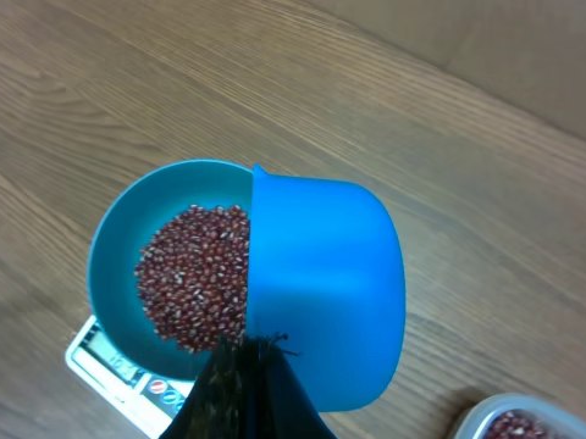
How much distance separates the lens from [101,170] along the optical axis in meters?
0.41

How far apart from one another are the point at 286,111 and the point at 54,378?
358mm

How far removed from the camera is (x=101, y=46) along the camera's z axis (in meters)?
0.46

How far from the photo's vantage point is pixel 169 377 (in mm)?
265

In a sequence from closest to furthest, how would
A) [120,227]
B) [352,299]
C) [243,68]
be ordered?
[352,299], [120,227], [243,68]

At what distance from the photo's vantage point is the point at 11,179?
0.41m

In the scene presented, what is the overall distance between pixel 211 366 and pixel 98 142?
16.38 inches

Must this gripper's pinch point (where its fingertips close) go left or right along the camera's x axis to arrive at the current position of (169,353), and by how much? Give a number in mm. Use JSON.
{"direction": "left", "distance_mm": 90}

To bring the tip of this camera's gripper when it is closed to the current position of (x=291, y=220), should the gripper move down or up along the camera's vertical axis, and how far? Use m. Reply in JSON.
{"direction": "up", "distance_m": 0.034}

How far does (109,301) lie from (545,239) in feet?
1.34

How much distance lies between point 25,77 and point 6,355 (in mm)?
316

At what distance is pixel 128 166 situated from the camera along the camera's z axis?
1.363 ft

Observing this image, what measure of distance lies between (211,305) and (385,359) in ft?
0.77

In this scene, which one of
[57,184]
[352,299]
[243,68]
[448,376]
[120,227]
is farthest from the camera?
[243,68]

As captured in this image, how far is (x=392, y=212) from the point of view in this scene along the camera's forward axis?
16.22 inches

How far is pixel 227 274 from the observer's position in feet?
1.09

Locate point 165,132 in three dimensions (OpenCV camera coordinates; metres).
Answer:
(-0.142, -0.097, 0.428)

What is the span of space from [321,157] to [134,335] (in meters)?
0.25

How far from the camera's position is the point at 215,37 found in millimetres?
465

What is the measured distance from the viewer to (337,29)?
472mm

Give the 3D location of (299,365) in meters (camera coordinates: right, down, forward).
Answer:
(0.002, 0.039, 0.105)

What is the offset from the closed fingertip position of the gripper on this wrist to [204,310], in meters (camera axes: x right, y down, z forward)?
(-0.065, 0.041, 0.230)

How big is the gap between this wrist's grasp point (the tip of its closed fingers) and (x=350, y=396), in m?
0.04

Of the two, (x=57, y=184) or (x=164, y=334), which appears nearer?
(x=164, y=334)

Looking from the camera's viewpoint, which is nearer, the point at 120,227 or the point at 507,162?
the point at 120,227

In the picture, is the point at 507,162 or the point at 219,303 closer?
the point at 219,303

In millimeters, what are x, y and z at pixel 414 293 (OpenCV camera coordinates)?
(115, 71, 391)
